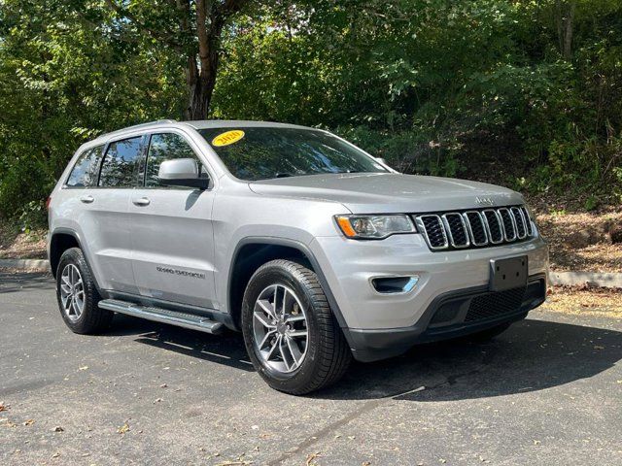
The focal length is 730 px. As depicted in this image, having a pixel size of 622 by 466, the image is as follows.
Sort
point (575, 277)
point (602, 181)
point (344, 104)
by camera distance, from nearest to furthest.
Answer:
point (575, 277), point (602, 181), point (344, 104)

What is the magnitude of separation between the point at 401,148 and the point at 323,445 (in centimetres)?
965

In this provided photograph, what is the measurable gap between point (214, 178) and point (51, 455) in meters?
2.16

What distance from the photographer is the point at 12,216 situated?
18.4m

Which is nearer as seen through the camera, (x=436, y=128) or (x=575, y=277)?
(x=575, y=277)

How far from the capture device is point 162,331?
6.85m

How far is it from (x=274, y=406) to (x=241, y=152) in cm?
194

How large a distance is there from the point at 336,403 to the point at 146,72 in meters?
10.2

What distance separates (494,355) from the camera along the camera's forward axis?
5.27 metres

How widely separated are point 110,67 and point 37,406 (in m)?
8.55

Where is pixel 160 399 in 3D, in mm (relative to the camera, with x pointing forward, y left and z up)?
(4719, 971, -1078)

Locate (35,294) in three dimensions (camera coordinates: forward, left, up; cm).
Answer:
(966, 365, -82)

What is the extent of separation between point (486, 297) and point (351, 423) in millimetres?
1151

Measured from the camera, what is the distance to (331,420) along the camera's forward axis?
4.12m

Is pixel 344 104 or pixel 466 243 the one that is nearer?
pixel 466 243

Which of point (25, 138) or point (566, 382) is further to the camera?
point (25, 138)

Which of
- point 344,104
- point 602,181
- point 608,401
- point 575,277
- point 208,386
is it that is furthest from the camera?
point 344,104

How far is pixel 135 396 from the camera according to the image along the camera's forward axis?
4.81 meters

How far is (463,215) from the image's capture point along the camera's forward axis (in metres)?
4.47

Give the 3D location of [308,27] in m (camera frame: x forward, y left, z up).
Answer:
(13.30, 0.04, 3.75)

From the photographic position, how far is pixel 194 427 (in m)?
4.14

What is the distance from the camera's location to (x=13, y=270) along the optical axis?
13.2m

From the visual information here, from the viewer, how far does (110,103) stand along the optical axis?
1541cm
